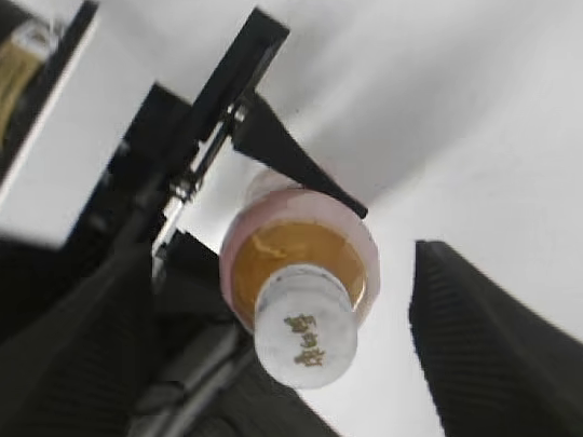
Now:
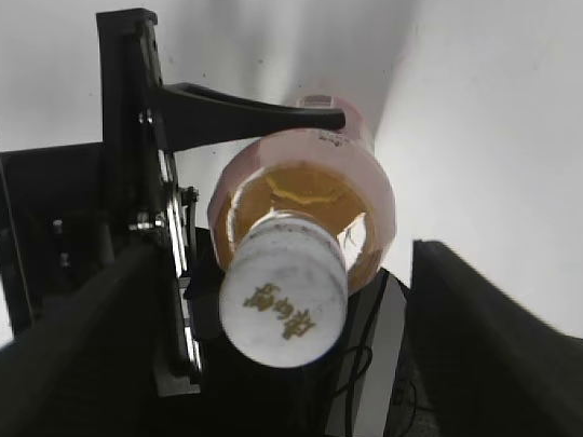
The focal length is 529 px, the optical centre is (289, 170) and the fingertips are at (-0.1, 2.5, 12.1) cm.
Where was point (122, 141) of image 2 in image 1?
[204, 119]
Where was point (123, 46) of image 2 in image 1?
[254, 46]
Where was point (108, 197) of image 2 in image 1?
[171, 154]
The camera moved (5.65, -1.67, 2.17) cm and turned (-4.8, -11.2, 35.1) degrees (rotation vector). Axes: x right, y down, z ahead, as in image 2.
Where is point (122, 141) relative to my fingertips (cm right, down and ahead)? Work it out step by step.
In image 1: (204, 119)
Lens distortion: small
With the camera's turn undone = (204, 119) rotated by (4.8, 11.2, -35.1) degrees = (275, 105)
Disparity in x = 275 - 122 = 153 px
Pixels from centre = 275 - 289 = -14 px
Depth = (focal length × move right - pixels from centre × move ahead) / disparity = (529 × 5.65 - (-14) × 2.17) / 153 = (2988.85 - (-30.38)) / 153 = 3019.23 / 153 = 19.7 cm
Right of the camera = (x - centre x) × depth / focal length = (122 - 289) × 19.7 / 529 = -6.2 cm
Down from the camera = (y - centre y) × depth / focal length = (141 - 170) × 19.7 / 529 = -1.1 cm
From the fingertips = (right, down, depth) - fingertips = (-6.2, -1.1, 19.7) - (-0.1, 2.5, 12.1) = (-6.1, -3.6, 7.6) cm
If I closed now, would that point be between the fingertips? no
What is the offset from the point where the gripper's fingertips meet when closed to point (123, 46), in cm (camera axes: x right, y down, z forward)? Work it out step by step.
In image 1: (254, 46)
Lens distortion: small
With the camera's turn undone = (254, 46) rotated by (4.8, 11.2, -35.1) degrees = (272, 15)
Disparity in x = 272 - 123 = 149 px
Pixels from centre = 272 - 289 = -17 px
Depth = (focal length × move right - pixels from centre × move ahead) / disparity = (529 × 5.65 - (-17) × 2.17) / 149 = (2988.85 - (-36.89)) / 149 = 3025.74 / 149 = 20.3 cm
Right of the camera = (x - centre x) × depth / focal length = (123 - 289) × 20.3 / 529 = -6.4 cm
Down from the camera = (y - centre y) × depth / focal length = (46 - 170) × 20.3 / 529 = -4.8 cm
From the fingertips = (right, down, depth) - fingertips = (-6.4, -4.8, 20.3) - (-0.1, 2.5, 12.1) = (-6.3, -7.3, 8.2) cm
If I closed now, would that point be between the fingertips? no
